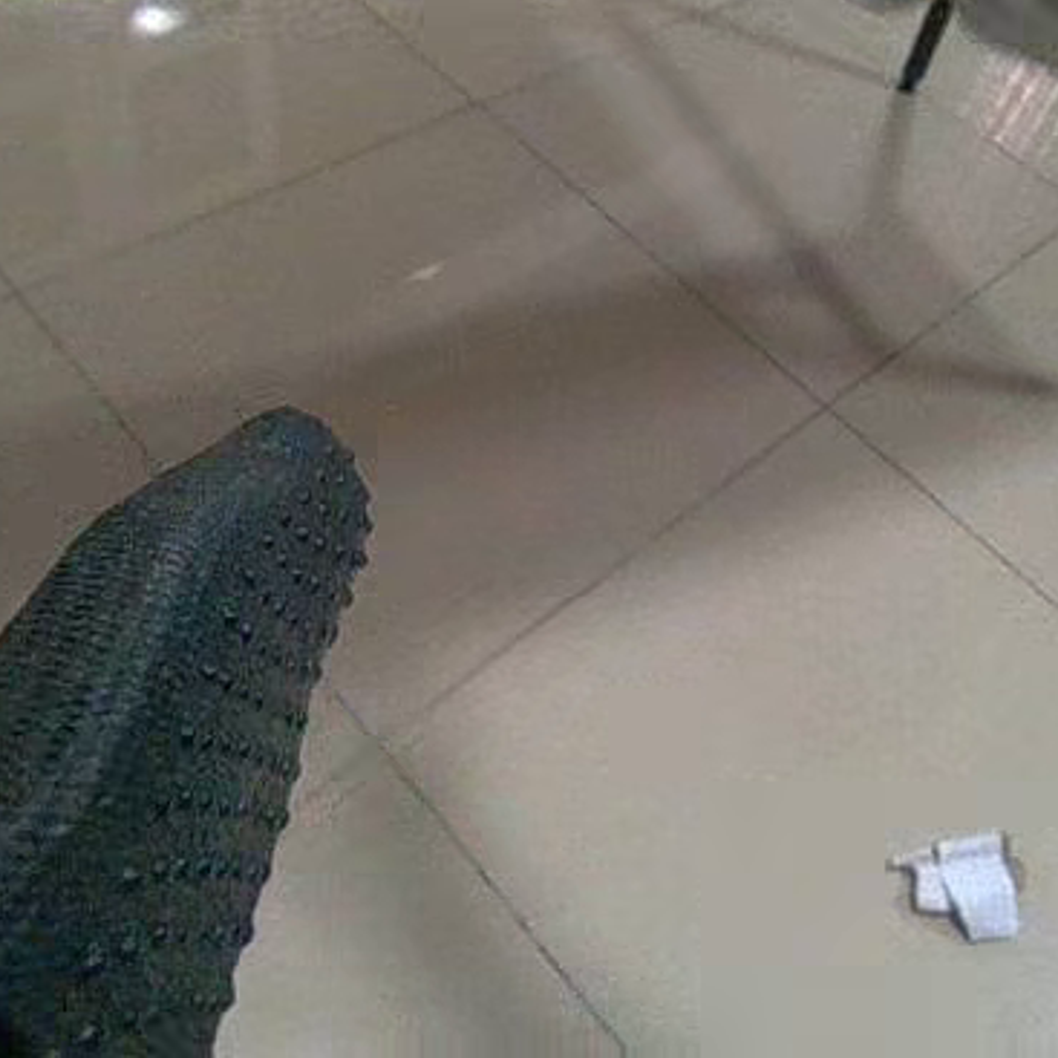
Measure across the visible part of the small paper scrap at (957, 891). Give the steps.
True size ≈ 7.1 cm
Opposite edges: (914, 898), (1014, 883)
Apparent size = √((1014 - 914)² + (898 - 883)²) = 101 px
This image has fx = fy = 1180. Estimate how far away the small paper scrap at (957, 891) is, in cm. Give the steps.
Depth = focal length · true size / apparent size = 1180 · 7.1 / 101 = 83.0 cm
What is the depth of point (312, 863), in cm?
75.0
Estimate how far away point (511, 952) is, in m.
0.74
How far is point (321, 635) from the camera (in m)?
0.09
